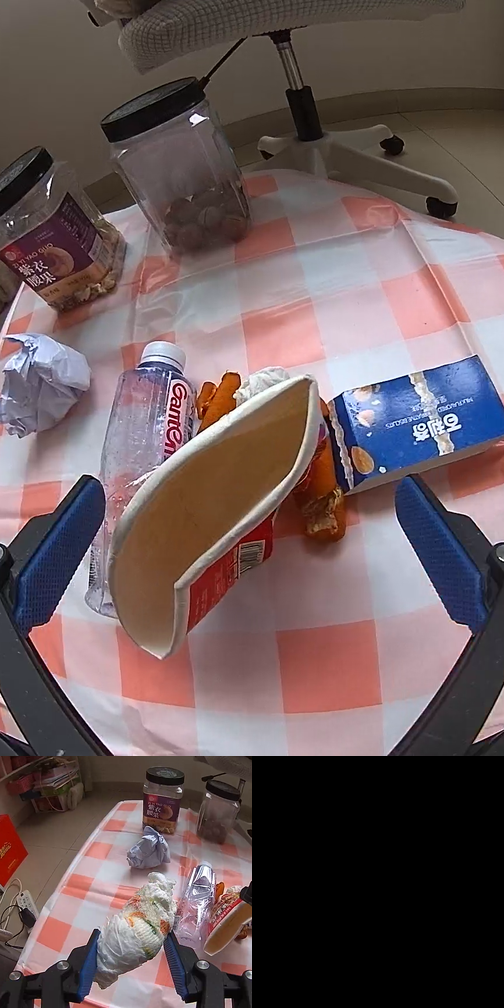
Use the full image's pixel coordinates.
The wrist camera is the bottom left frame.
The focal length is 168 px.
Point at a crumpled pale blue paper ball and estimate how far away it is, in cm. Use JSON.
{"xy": [148, 850], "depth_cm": 32.7}
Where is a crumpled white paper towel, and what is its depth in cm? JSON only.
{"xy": [140, 927], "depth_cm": 10.4}
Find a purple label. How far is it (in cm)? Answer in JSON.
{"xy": [162, 802], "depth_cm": 35.1}
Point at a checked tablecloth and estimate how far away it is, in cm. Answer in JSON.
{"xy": [93, 881], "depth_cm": 34.2}
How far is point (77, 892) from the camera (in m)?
0.33
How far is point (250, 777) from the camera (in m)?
0.30
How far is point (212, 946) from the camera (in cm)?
20.3
